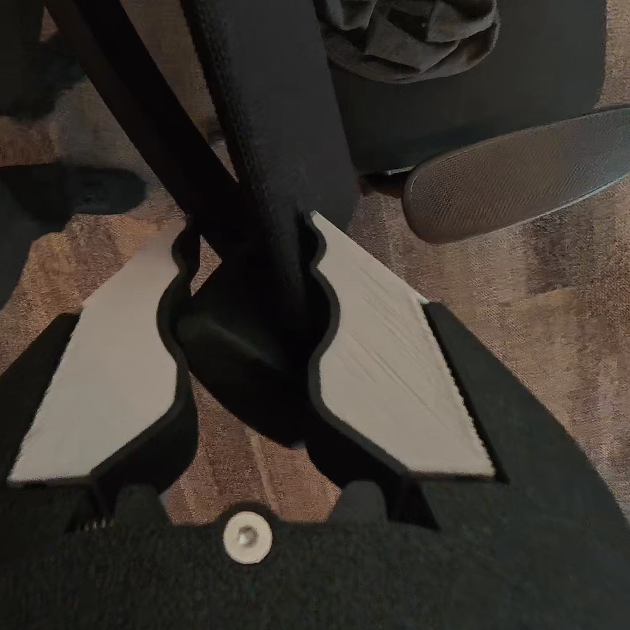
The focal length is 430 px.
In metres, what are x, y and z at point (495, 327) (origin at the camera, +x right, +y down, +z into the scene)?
(0.479, 0.018, 1.275)

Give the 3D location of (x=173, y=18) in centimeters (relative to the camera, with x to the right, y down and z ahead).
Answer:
(-32.0, -67.4, 85.4)

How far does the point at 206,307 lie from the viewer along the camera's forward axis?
0.104 m

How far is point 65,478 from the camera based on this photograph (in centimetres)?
6.0

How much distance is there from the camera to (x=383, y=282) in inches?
4.17

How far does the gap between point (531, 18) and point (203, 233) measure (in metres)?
0.615

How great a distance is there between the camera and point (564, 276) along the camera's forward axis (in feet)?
4.066

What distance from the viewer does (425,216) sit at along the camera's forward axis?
0.462 m

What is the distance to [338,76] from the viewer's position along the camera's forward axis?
54.0 cm

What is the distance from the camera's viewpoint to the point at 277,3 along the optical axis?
12.7cm

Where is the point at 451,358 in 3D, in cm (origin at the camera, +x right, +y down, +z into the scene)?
(2.5, 0.7, 8.9)

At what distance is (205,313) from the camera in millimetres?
102

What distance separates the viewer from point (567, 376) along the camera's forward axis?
136.6 centimetres
